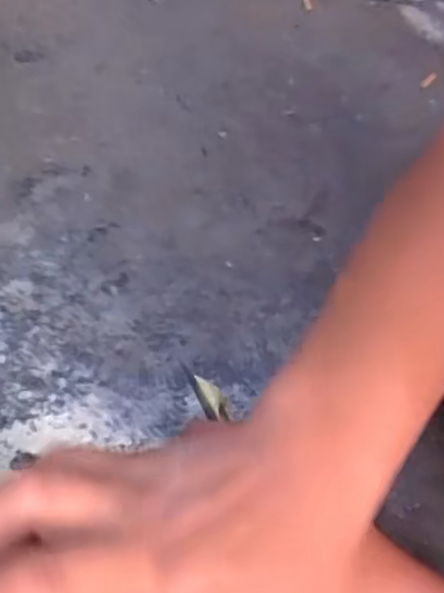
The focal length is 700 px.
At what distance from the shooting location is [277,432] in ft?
0.861

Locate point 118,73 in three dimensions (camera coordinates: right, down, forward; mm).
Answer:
(-172, -372, 1139)

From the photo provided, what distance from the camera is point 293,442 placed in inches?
10.21

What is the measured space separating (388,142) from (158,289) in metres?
0.431

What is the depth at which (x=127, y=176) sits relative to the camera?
103.1cm

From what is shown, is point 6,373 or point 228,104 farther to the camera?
point 228,104

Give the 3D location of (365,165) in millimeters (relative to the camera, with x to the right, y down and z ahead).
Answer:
(222, -203, 1065)

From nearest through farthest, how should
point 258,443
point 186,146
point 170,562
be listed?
point 170,562 → point 258,443 → point 186,146

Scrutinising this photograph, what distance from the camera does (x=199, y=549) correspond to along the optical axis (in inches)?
9.19

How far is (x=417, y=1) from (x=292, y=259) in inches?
22.51

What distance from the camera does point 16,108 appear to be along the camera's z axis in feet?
3.616

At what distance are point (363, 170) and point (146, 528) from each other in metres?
0.904

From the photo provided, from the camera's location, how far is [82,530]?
22.9 centimetres

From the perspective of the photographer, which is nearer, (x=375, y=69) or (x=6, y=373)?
(x=6, y=373)

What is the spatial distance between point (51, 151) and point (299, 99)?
396 mm

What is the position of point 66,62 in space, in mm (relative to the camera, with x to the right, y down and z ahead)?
(-267, -401, 1170)

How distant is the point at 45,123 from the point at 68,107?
0.161 feet

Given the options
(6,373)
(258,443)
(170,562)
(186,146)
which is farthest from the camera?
(186,146)

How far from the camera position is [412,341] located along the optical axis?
29.7cm

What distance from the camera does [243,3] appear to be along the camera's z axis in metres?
1.220

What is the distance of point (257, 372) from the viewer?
34.29 inches

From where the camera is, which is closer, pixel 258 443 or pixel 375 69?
pixel 258 443

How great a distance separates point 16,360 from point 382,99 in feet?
2.180
